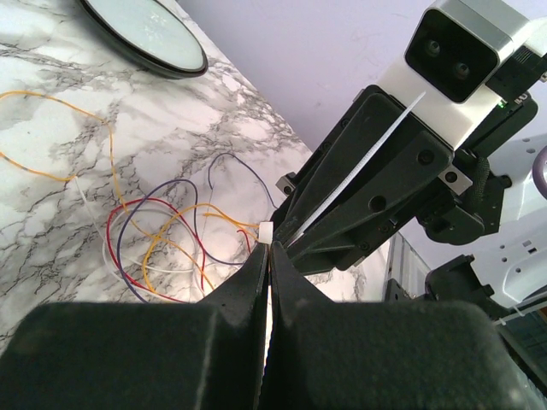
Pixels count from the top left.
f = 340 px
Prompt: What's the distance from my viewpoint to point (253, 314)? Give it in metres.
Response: Point (253, 314) sits 0.07 metres from the camera.

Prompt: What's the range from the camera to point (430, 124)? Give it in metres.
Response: Point (430, 124) lies at roughly 0.18 metres from the camera.

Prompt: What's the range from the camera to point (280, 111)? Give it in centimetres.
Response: Along the camera's viewing axis, point (280, 111) is 76 centimetres out.

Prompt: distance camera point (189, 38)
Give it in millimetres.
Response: Point (189, 38) has a depth from the camera of 541 millimetres.

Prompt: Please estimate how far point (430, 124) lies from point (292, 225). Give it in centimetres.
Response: Between point (430, 124) and point (292, 225), the distance is 10 centimetres.

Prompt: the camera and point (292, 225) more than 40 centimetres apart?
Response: No.

